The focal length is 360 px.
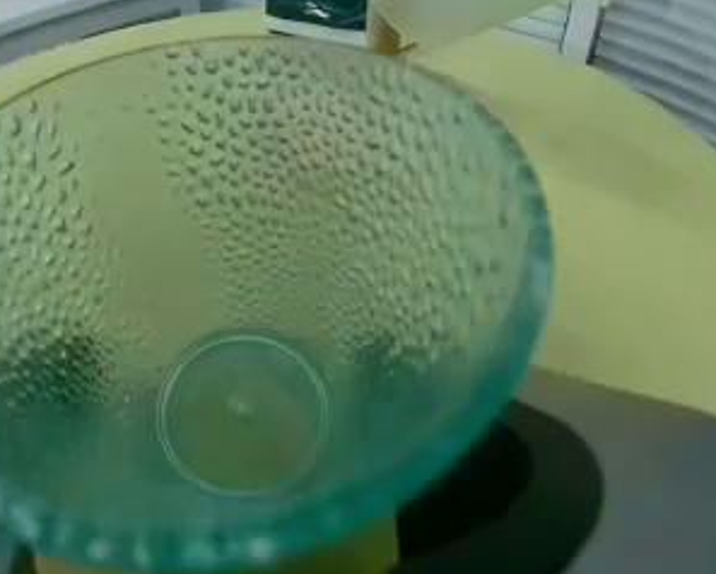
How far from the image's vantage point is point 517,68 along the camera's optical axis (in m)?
0.32

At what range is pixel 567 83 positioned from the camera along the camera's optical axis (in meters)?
0.31

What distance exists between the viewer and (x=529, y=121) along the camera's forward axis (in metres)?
0.25

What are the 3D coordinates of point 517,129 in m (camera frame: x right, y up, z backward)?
(0.114, 0.098, -0.238)

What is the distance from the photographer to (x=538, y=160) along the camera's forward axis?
21.6cm

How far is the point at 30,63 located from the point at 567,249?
0.55 meters

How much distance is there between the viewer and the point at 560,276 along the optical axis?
163 millimetres

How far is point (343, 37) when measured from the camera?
298mm

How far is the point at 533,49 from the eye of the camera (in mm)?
373

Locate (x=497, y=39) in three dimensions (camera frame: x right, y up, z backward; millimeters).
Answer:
(188, 275, -381)

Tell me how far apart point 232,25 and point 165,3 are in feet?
1.00

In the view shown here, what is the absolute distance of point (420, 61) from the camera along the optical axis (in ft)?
0.99

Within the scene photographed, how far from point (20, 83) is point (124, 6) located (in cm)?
35.9
